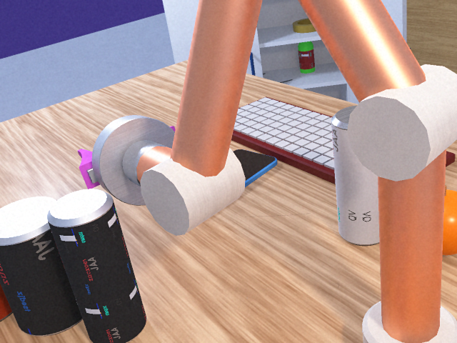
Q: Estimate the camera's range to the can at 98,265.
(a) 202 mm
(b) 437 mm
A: b
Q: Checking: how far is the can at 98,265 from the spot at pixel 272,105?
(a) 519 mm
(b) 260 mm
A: a
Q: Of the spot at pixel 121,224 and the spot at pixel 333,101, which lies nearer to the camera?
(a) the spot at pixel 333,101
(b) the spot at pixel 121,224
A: b
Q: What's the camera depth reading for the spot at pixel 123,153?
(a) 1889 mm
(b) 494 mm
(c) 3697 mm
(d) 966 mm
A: b
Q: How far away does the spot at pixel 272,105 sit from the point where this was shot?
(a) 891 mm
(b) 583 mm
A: a
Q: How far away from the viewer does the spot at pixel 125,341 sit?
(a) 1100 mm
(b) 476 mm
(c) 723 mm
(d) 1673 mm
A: b
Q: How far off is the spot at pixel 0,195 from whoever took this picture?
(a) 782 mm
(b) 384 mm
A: a
